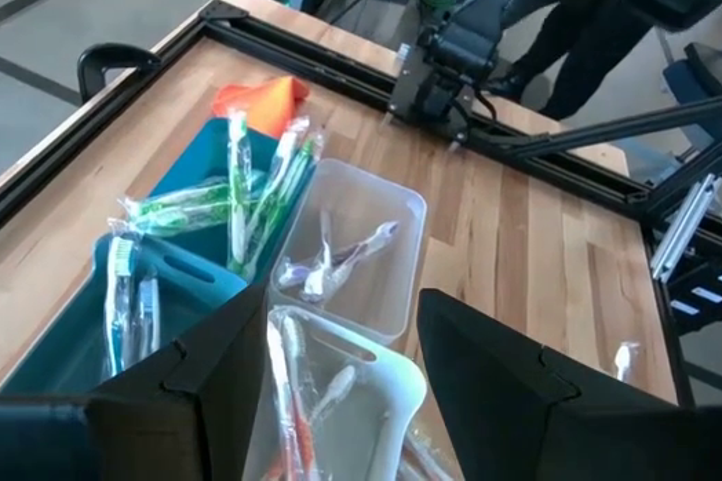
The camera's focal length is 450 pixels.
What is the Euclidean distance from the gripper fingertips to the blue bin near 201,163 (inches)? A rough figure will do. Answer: Distance is 16 in.
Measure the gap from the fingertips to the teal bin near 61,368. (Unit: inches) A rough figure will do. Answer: 13 in.
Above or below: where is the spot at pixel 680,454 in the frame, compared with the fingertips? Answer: The spot at pixel 680,454 appears below the fingertips in the frame.
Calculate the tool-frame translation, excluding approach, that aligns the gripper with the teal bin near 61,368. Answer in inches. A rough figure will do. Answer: It's 8 in left and 6 in down in the gripper's frame.
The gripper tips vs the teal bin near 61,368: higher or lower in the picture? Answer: The gripper tips are higher in the picture.
